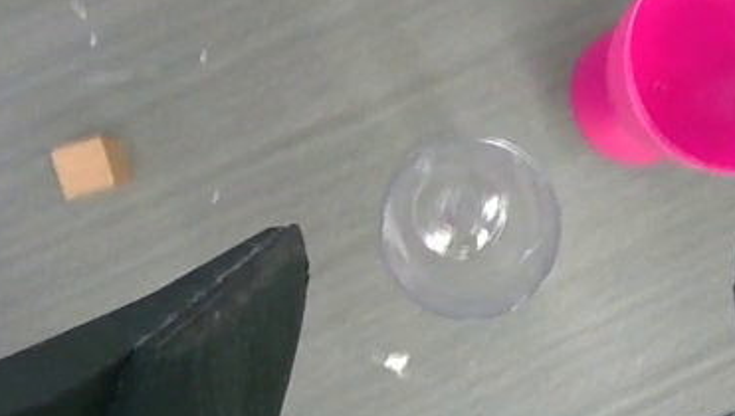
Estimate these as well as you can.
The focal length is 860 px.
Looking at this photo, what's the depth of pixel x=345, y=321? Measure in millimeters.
It's 464mm away.
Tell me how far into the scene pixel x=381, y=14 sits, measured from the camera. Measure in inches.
It's roughly 17.9in from the lens.
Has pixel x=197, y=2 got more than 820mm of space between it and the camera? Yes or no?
no
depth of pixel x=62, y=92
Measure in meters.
Roughly 0.470m.
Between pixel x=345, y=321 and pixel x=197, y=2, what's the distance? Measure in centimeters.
Estimated: 18.3cm.
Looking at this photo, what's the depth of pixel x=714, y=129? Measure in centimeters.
Roughly 34.1cm from the viewpoint.
